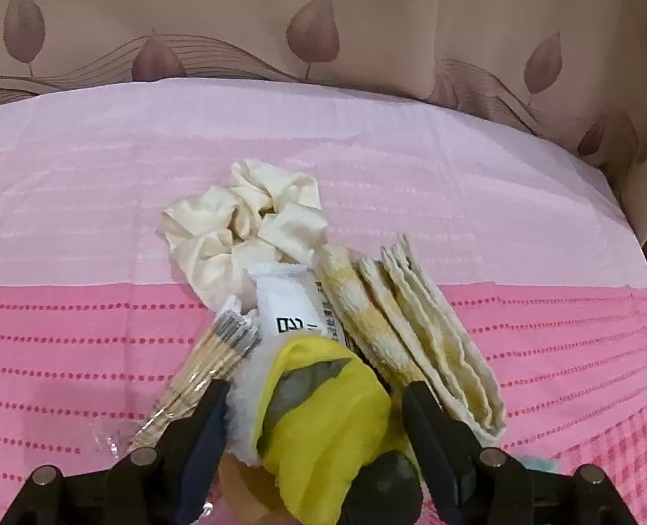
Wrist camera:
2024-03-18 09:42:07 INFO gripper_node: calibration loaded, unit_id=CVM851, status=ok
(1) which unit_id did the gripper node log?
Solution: CVM851
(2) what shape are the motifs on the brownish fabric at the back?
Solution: Pointed leaf shapes
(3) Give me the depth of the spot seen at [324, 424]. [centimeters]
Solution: 9.5 centimeters
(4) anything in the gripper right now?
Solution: The jaws are around a soft-looking bundle with yellow, white and dark grey parts, though firm contact isn't clear.
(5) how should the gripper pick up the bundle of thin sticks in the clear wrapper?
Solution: Grip it gently around the middle so the thin sticks don't snap and the wrapper doesn't tear.
